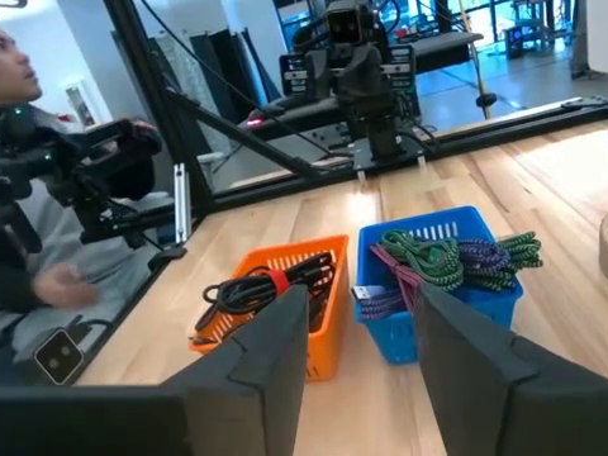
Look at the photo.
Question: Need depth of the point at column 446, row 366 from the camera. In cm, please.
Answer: ~8.3 cm

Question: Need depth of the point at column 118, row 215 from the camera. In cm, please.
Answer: ~89.0 cm

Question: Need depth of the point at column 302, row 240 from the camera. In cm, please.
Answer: ~57.7 cm

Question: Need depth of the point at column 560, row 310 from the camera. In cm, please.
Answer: ~31.5 cm

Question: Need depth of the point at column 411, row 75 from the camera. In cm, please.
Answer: ~53.4 cm

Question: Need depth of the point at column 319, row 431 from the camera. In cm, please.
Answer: ~28.3 cm

